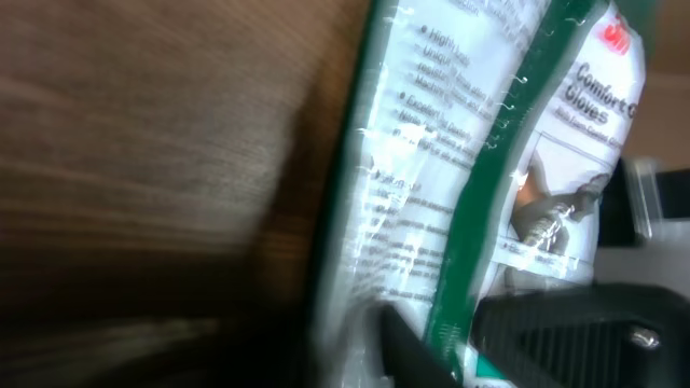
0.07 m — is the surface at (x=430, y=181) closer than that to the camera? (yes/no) No
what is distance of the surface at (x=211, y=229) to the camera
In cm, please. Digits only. 7.2
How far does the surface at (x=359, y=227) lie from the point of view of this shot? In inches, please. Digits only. 3.7
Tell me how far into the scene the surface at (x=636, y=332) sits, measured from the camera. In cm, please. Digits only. 11.0
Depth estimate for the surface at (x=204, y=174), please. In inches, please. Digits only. 2.6
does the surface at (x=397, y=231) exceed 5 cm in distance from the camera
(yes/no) Yes
